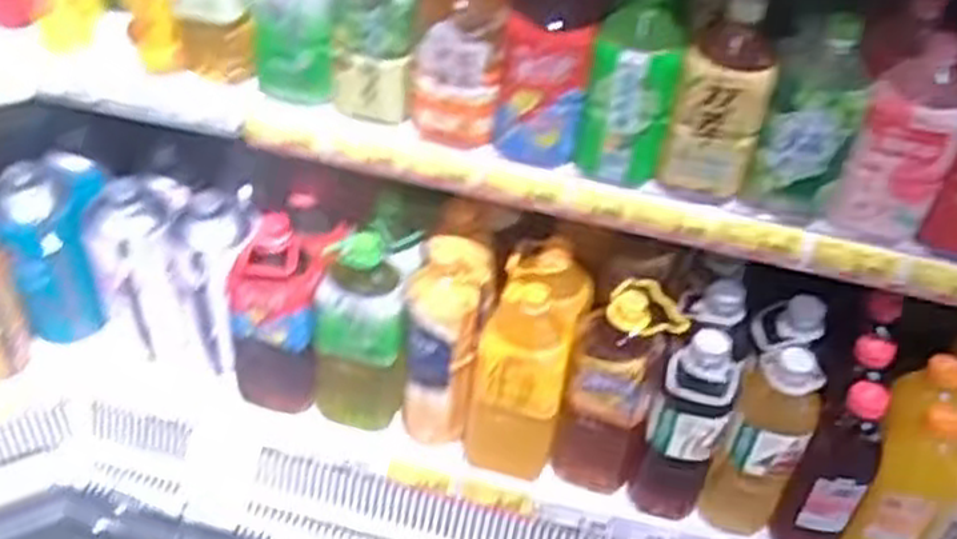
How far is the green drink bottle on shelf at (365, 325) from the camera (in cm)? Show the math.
Opposite edges: (372, 221), (371, 430)
True size ≈ 25.8 cm
Apparent size = √((372 - 371)² + (430 - 221)²) = 209 px
Focal length ≈ 980 px
Distance = focal length × true size / apparent size = 980 × 25.8 / 209 = 121.0 cm
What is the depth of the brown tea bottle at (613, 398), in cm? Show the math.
Opposite edges: (654, 280), (572, 483)
True size ≈ 25.9 cm
Apparent size = √((654 - 572)² + (483 - 280)²) = 219 px
Distance = focal length × true size / apparent size = 980 × 25.9 / 219 = 115.9 cm
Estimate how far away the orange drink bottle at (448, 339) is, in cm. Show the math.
Opposite edges: (467, 236), (416, 441)
True size ≈ 25.8 cm
Apparent size = √((467 - 416)² + (441 - 236)²) = 211 px
Distance = focal length × true size / apparent size = 980 × 25.8 / 211 = 119.8 cm
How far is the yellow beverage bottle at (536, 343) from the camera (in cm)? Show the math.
Opposite edges: (559, 237), (492, 470)
True size ≈ 29.5 cm
Apparent size = √((559 - 492)² + (470 - 237)²) = 242 px
Distance = focal length × true size / apparent size = 980 × 29.5 / 242 = 119.5 cm
